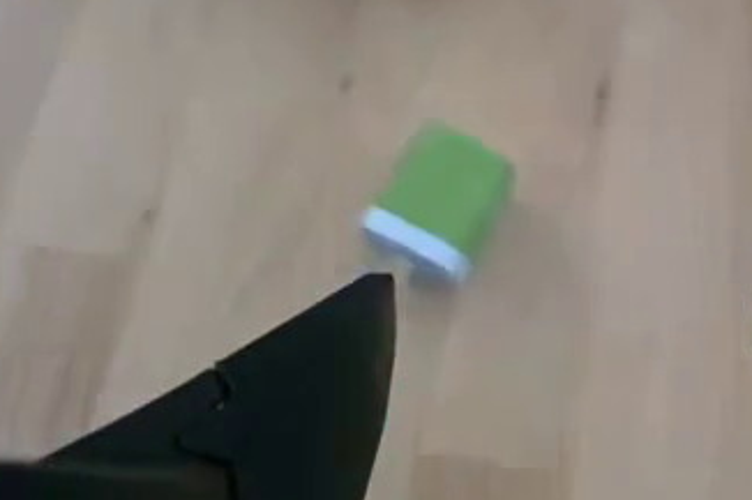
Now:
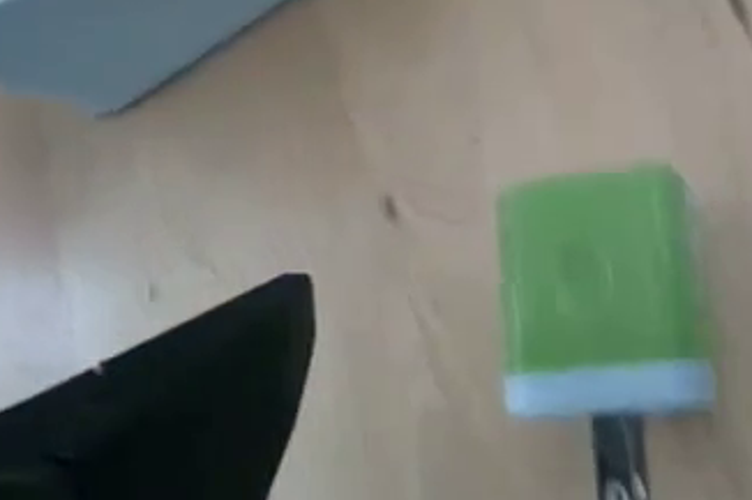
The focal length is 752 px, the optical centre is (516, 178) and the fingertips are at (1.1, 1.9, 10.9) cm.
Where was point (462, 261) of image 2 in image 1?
[371, 136]
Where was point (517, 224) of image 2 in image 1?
[429, 141]
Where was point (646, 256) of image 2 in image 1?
[476, 198]
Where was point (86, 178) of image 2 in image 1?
out of view
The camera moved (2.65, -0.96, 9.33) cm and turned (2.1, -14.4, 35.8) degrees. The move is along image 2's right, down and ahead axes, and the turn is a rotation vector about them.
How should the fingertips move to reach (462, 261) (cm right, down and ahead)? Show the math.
In image 1: (371, 136)
Lens distortion: small
Corrected for the turn = (371, 136) rotated by (-2.1, 14.4, -35.8) degrees = (561, 197)
Disparity in x = 561 − 462 = 99 px
Pixels from centre = 561 − 516 = 45 px
Depth = (focal length × move right − pixels from centre × move ahead) ÷ disparity = (752 × 2.65 − 45 × 9.33) ÷ 99 = (1992.8 − 419.85) ÷ 99 = 1572.95 ÷ 99 = 15.9 cm
Right of the camera = (x − centre x) × depth ÷ focal length = (462 − 516) × 15.9 ÷ 752 = -1.1 cm
Down from the camera = (y − centre y) × depth ÷ focal length = (261 − 178) × 15.9 ÷ 752 = 1.8 cm
Offset = (right, down, depth) − fingertips = (-1.1, 1.8, 15.9) − (1.1, 1.9, 10.9) = (-2.2, -0.1, 5.0) cm
Between the fingers? no
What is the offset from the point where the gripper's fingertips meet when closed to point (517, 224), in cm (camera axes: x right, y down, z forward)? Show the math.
In image 1: (429, 141)
Lens distortion: small
Corrected for the turn = (429, 141) rotated by (-2.1, 14.4, -35.8) degrees = (610, 167)
Disparity in x = 610 − 517 = 93 px
Pixels from centre = 610 − 516 = 94 px
Depth = (focal length × move right − pixels from centre × move ahead) ÷ disparity = (752 × 2.65 − 94 × 9.33) ÷ 93 = (1992.8 − 877.02) ÷ 93 = 1115.78 ÷ 93 = 12.0 cm
Right of the camera = (x − centre x) × depth ÷ focal length = (517 − 516) × 12.0 ÷ 752 = 0.0 cm
Down from the camera = (y − centre y) × depth ÷ focal length = (224 − 178) × 12.0 ÷ 752 = 0.7 cm
Offset = (right, down, depth) − fingertips = (0.0, 0.7, 12.0) − (1.1, 1.9, 10.9) = (-1.1, -1.2, 1.1) cm
Between the fingers? maybe
